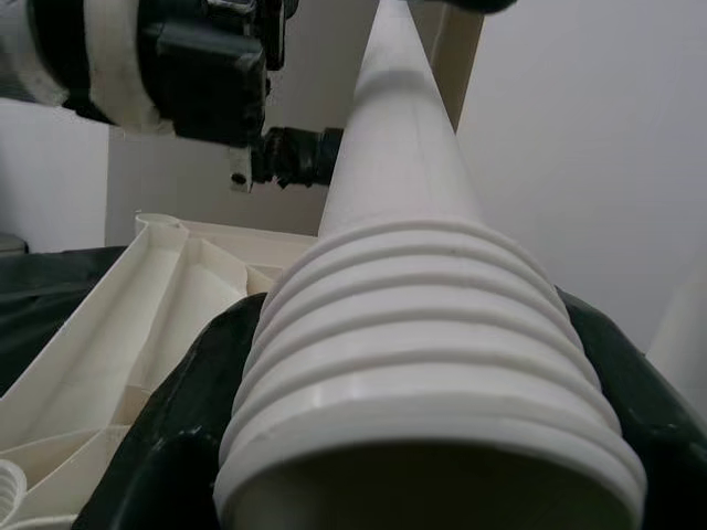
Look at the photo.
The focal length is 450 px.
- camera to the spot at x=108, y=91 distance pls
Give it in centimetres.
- 12.8 centimetres.
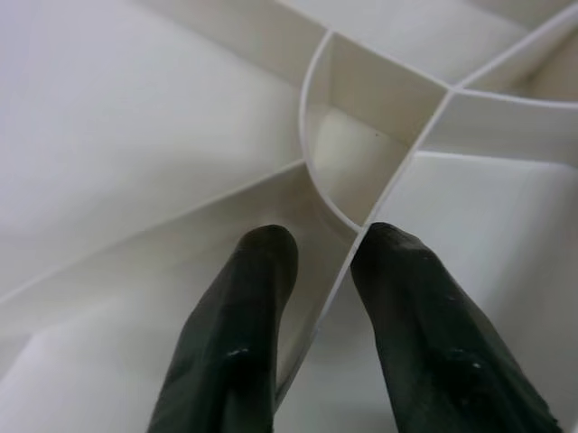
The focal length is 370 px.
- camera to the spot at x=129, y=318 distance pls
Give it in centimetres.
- 11.3 centimetres.
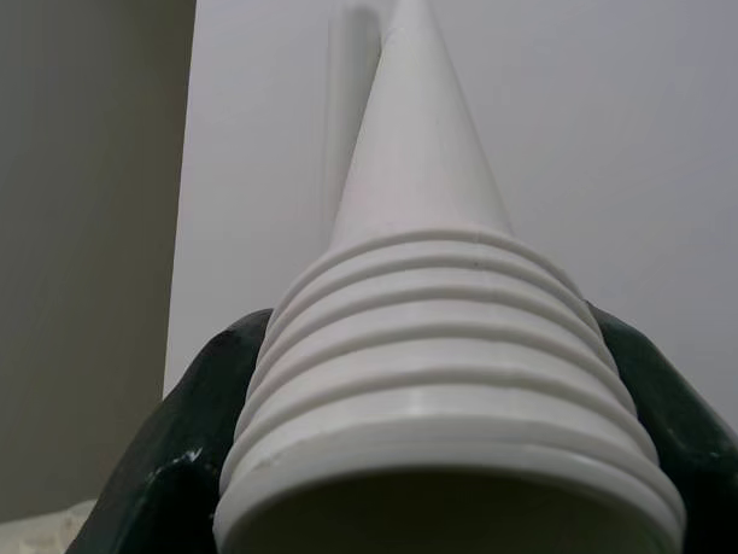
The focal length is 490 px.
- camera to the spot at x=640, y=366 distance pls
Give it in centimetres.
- 6.8 centimetres.
